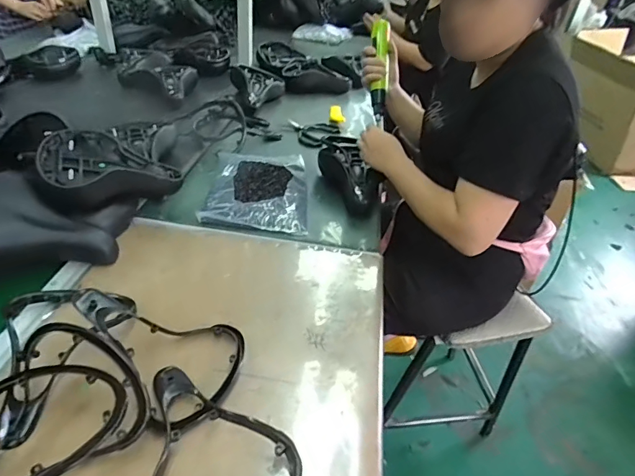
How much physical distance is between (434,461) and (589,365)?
31.01 inches

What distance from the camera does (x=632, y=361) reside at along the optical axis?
1675 mm

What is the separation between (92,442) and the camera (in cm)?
48.2

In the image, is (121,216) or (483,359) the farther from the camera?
(483,359)

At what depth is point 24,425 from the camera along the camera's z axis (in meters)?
0.51

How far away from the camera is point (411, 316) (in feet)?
2.99

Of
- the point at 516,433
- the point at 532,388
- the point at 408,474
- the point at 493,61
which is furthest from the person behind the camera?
the point at 532,388

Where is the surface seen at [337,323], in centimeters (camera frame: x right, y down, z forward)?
(3.1, 13.4, 68.4)

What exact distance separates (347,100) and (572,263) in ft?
4.62

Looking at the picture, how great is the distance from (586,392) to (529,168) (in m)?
1.16

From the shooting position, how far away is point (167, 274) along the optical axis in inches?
29.24

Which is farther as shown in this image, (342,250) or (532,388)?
(532,388)

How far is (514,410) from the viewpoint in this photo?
1400 millimetres

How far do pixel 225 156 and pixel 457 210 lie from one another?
0.58 meters

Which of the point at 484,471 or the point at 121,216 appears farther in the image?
the point at 484,471

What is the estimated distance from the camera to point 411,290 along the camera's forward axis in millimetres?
896

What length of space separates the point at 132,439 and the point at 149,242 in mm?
389

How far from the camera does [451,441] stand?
1.31m

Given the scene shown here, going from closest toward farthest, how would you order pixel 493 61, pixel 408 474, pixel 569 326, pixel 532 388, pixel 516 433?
pixel 493 61
pixel 408 474
pixel 516 433
pixel 532 388
pixel 569 326

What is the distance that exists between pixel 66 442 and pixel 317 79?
125.1 centimetres

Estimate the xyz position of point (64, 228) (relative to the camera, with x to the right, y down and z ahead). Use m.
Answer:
(-0.418, -0.016, 0.707)

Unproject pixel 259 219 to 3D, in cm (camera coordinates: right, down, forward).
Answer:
(-11.7, -3.7, 86.6)

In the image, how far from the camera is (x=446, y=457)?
1.27 m
